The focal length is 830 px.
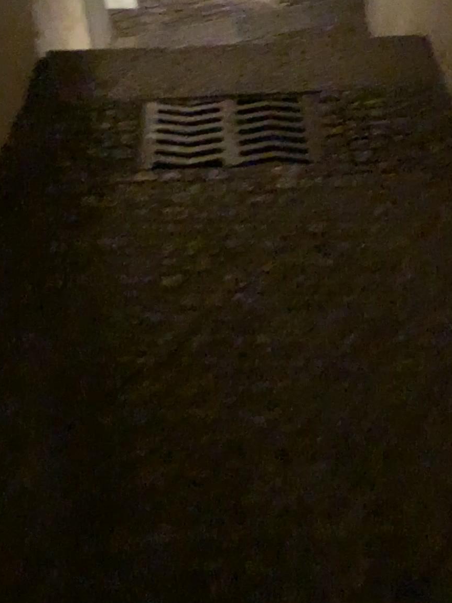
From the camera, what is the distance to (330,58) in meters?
2.72

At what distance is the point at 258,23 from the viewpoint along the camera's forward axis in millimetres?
4200

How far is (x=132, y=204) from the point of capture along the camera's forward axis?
7.04ft

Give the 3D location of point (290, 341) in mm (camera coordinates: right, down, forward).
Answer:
(135, 84, 1744)

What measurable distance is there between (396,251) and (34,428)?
0.92 meters

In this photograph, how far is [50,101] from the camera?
2571 mm

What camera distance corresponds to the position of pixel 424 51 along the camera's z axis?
2619mm

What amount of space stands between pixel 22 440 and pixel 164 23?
10.7 feet

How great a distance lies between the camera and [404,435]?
1.55 meters

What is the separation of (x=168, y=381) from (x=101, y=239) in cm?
51

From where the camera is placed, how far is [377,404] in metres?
1.61

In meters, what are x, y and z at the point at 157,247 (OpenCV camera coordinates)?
(-0.17, -0.13, 1.99)

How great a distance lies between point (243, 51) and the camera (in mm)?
2844

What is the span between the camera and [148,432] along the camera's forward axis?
1.57 m

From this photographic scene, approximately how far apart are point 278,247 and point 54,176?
26.8 inches

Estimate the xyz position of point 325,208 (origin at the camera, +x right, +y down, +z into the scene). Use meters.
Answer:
(0.25, -0.24, 2.10)
